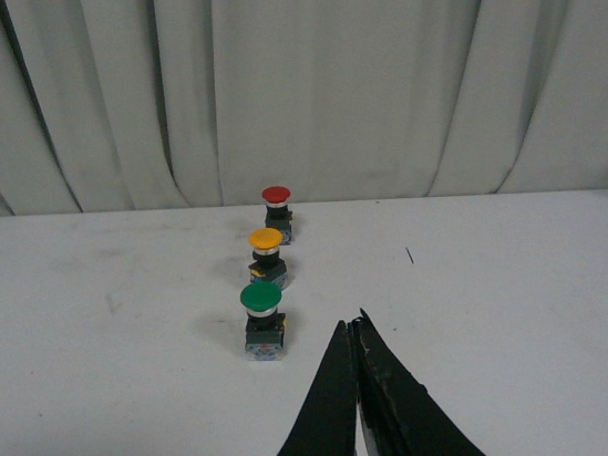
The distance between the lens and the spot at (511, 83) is 60.9 cm.
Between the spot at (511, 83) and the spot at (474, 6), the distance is 11.8 cm.
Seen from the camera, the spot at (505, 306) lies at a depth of 50.2 cm.
